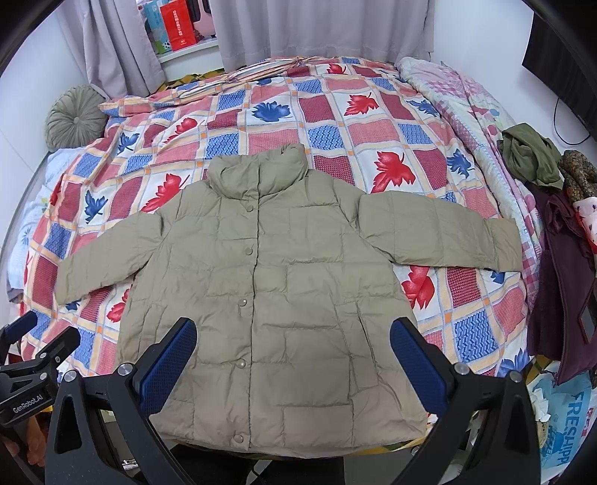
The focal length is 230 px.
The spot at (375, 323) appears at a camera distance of 34.6 cm.
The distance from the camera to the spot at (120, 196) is 52.5 cm.
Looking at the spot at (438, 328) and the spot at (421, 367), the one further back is the spot at (438, 328).
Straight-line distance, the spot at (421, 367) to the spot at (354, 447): 28.8 cm.
